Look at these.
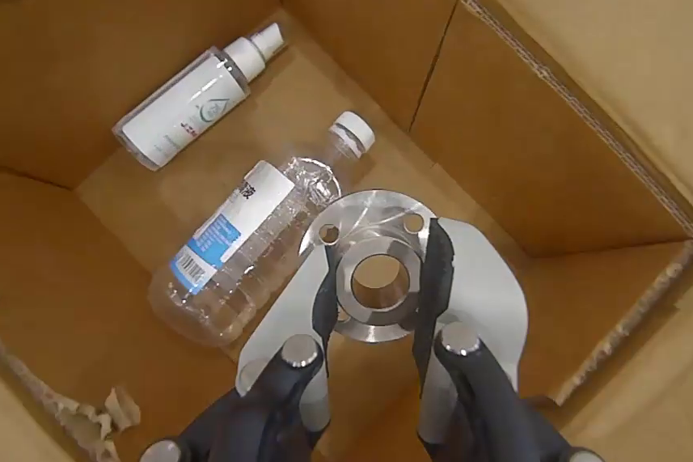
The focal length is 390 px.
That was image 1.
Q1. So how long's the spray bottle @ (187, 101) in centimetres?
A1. 13.9 cm

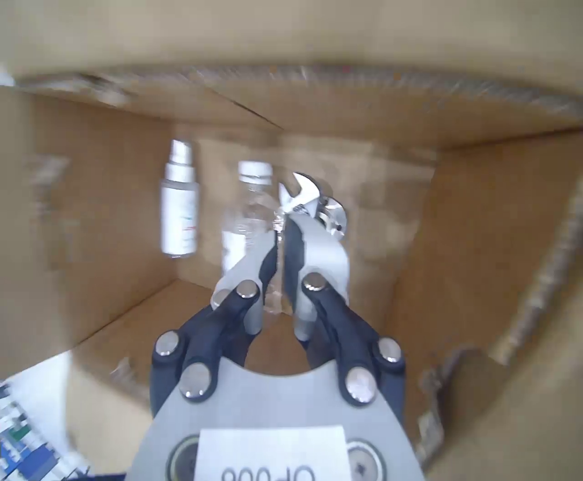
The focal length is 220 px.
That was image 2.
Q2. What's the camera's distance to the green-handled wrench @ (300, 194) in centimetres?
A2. 21.6 cm

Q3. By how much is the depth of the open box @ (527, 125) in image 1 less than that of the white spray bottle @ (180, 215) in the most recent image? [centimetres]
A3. 7.7 cm

